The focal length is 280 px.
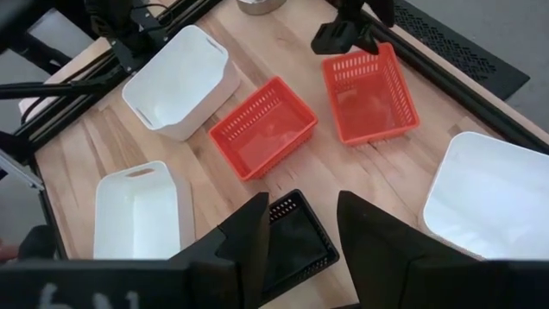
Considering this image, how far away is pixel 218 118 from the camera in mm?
553

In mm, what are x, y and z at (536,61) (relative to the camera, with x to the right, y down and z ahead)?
(1139, -404, 1194)

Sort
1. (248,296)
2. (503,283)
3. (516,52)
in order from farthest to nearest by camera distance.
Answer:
(516,52) → (248,296) → (503,283)

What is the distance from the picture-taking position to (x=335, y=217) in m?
0.431

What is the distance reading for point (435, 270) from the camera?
4.9cm

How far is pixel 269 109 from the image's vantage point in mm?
512

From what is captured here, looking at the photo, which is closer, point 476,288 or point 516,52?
point 476,288

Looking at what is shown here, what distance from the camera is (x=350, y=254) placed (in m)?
0.090

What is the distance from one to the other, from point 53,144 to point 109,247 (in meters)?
0.357

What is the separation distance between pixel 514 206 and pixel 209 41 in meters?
0.572

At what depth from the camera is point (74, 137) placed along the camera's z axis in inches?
25.39

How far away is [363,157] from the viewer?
0.451 metres

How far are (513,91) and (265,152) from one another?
640 mm

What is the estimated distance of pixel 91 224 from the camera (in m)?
0.549

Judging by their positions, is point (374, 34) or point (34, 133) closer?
point (374, 34)

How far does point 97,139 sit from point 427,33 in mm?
905

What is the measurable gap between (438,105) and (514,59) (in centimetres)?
116.9

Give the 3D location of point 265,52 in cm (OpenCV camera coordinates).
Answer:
(-1.9, -21.1, 57.6)

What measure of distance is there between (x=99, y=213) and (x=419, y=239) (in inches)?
20.75

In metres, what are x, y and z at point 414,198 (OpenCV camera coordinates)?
(0.208, 0.066, 0.410)

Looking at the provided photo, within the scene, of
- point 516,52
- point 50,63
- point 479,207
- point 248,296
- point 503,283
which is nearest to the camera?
point 503,283

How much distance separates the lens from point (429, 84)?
1.518 ft

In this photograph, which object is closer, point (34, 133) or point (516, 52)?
point (34, 133)
